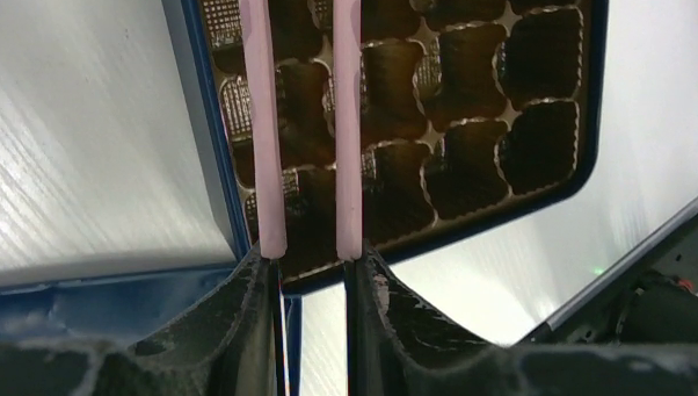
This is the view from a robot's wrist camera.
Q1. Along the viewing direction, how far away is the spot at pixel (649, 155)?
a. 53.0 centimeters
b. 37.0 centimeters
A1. b. 37.0 centimeters

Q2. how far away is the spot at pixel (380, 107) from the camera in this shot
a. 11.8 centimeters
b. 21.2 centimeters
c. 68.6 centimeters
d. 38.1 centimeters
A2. b. 21.2 centimeters

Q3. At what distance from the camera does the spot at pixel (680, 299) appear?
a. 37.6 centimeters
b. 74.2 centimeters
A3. a. 37.6 centimeters

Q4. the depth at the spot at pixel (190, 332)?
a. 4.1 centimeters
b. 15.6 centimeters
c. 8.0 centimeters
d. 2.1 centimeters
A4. c. 8.0 centimeters

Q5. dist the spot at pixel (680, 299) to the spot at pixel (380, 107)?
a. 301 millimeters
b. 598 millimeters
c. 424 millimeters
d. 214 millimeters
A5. a. 301 millimeters

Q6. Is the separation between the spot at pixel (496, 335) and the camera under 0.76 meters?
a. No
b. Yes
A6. b. Yes

